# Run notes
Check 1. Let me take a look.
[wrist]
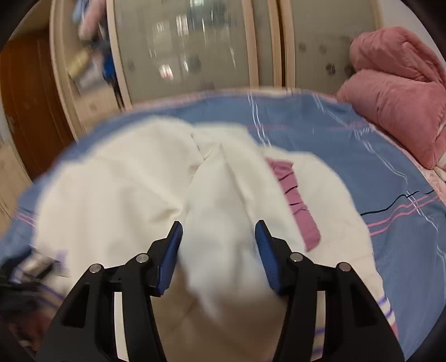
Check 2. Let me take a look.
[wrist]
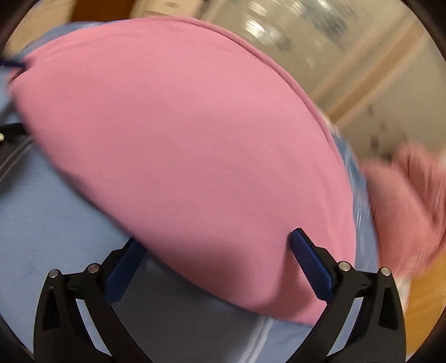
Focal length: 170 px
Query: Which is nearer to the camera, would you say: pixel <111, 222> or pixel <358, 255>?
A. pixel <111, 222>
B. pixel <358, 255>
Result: A.
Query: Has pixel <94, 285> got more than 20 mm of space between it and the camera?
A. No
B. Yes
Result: B.
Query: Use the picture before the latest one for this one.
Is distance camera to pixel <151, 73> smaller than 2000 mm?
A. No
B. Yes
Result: B.
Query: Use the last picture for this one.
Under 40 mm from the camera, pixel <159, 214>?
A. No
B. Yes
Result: A.
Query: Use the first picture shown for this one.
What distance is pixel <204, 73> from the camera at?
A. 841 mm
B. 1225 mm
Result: A.
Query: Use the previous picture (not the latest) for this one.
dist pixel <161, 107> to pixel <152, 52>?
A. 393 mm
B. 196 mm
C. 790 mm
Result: A.
